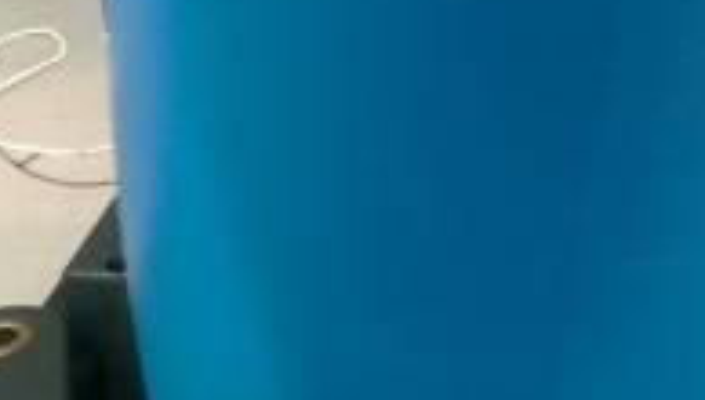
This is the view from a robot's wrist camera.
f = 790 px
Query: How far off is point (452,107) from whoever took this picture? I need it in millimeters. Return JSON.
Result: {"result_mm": 45}
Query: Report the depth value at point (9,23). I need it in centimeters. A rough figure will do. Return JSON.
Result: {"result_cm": 273}
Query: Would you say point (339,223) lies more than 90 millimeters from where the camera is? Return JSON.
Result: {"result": false}
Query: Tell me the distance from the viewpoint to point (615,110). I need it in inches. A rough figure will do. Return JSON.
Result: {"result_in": 2}
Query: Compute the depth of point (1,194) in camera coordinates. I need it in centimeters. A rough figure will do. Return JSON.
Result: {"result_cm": 185}
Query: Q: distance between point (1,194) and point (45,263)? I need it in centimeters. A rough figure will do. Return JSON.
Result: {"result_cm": 31}
